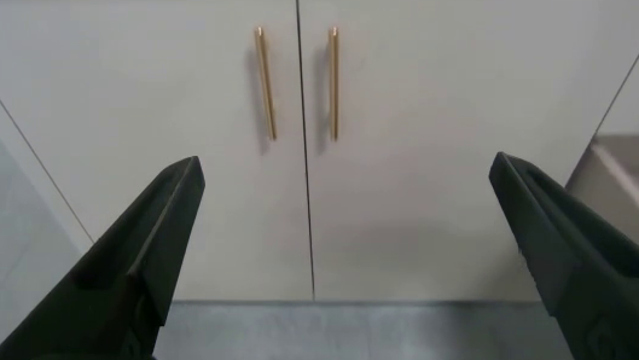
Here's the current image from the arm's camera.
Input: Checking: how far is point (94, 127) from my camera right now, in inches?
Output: 20.7 inches
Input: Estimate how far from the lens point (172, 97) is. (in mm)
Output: 492 millimetres
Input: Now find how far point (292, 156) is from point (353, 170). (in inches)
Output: 3.6 inches
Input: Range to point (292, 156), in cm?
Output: 55.8 centimetres
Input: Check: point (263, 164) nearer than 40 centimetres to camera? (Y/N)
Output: N
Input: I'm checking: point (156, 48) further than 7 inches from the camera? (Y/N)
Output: Y
